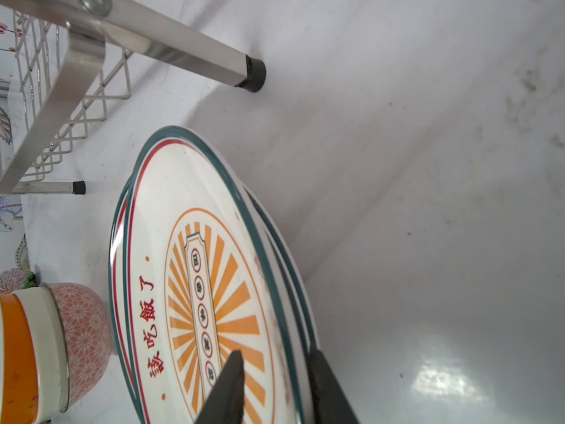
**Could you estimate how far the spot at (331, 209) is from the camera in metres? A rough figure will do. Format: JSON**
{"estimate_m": 0.13}

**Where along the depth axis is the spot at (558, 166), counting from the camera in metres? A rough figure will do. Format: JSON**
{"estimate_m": 0.08}

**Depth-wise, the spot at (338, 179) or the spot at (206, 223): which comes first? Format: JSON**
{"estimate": "spot at (338, 179)"}

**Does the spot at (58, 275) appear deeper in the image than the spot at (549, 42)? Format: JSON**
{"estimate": true}

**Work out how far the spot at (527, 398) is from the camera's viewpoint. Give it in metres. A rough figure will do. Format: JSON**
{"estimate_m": 0.10}

